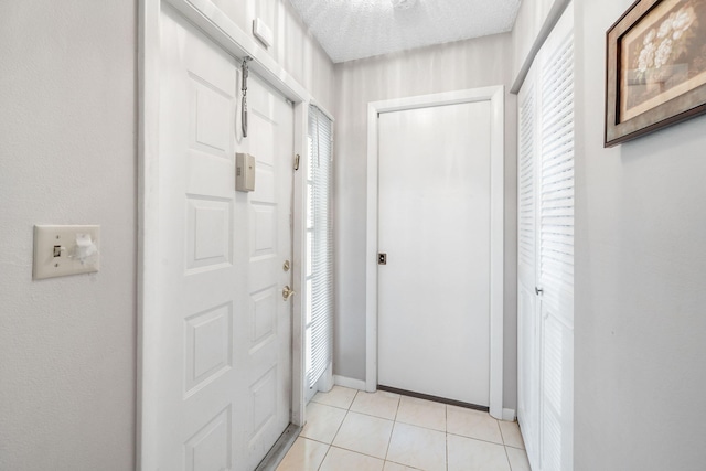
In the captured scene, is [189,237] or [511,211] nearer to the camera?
[189,237]

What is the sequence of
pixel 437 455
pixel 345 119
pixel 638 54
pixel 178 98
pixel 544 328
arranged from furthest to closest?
pixel 345 119
pixel 437 455
pixel 544 328
pixel 178 98
pixel 638 54

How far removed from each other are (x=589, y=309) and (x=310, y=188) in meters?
1.55

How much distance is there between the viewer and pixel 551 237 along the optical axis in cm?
123

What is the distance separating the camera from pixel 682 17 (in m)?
0.52

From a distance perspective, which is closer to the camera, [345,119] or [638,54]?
[638,54]

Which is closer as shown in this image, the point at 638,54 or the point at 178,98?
the point at 638,54

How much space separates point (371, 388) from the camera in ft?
6.97

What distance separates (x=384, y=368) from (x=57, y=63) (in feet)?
7.33

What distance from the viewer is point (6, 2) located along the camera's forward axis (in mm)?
559

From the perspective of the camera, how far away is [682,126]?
0.53 metres

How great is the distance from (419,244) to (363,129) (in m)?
0.95

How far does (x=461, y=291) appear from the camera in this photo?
1.97 m

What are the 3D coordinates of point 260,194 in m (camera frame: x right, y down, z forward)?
(-0.46, -0.20, 1.43)

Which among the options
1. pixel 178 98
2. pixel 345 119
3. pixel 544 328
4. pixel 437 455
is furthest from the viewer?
pixel 345 119

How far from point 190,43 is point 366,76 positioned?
140cm

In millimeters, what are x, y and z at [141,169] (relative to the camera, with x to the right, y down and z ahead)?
(-594, -186, 804)

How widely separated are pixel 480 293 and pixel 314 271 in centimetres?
113

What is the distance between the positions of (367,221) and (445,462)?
1.49 m

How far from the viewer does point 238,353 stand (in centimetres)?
130

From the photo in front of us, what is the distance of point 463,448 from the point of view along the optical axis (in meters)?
1.60

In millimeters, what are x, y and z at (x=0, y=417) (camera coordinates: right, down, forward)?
(-689, 356, 560)

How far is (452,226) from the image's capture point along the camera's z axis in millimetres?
1984
